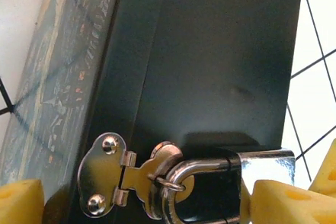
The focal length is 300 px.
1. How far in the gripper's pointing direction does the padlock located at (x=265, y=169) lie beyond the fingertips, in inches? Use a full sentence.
The approach depth from the fingertips to the padlock located at (x=265, y=169) is about 0.7 in.
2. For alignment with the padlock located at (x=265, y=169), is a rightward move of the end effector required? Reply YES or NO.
YES
